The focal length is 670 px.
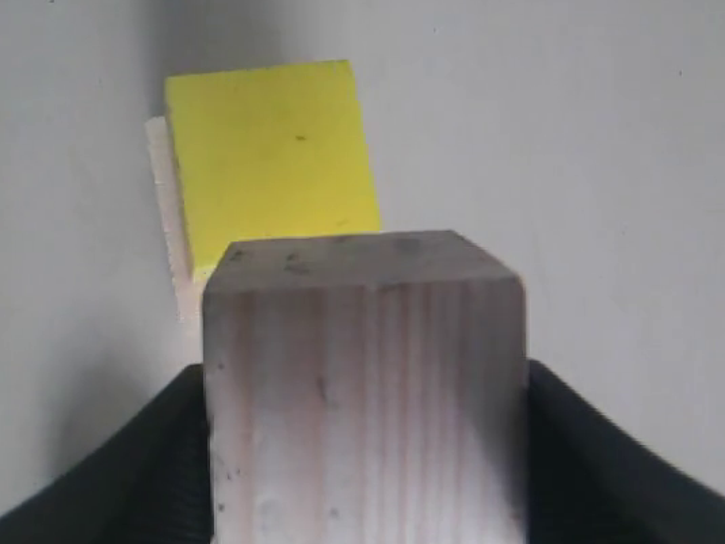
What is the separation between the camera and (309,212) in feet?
0.69

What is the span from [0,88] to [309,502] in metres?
0.32

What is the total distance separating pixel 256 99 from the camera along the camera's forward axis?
8.29 inches

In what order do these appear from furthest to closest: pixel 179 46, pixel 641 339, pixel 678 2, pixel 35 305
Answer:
pixel 678 2 > pixel 641 339 > pixel 179 46 > pixel 35 305

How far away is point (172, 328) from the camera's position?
33.2 cm

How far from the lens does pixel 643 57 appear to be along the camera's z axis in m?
0.42

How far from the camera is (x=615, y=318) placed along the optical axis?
1.284 feet

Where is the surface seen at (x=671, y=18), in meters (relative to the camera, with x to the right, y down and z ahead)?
(0.199, -0.163, 0.426)

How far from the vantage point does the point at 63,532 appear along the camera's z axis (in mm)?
70

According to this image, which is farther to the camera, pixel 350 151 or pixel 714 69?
pixel 714 69

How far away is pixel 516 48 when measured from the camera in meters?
0.40

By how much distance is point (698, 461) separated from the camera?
0.39 metres

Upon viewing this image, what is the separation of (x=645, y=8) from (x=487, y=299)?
1.323ft

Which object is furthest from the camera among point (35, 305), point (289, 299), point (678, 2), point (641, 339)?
point (678, 2)

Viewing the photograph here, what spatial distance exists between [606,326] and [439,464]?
1.088ft

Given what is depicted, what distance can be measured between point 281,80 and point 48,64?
7.18 inches

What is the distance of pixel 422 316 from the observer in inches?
3.73

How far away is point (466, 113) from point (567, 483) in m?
0.32

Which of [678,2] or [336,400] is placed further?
[678,2]

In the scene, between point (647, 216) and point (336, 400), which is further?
point (647, 216)

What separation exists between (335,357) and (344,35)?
312 mm

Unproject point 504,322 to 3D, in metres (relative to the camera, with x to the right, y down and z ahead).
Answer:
(0.020, 0.007, 0.096)

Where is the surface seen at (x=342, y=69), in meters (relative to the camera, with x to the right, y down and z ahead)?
(-0.007, -0.067, 0.219)
